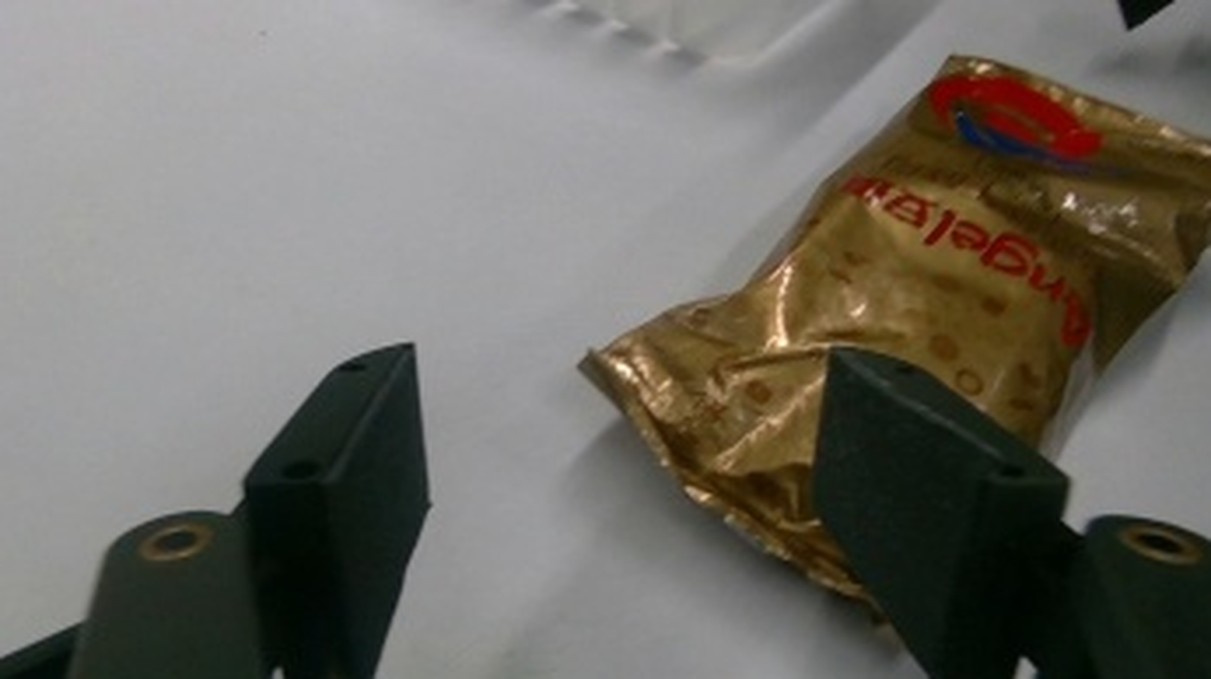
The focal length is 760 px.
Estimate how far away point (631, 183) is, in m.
0.24
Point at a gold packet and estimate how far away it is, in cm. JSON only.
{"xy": [985, 253], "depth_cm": 16.9}
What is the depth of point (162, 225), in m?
0.22
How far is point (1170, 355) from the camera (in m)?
0.20
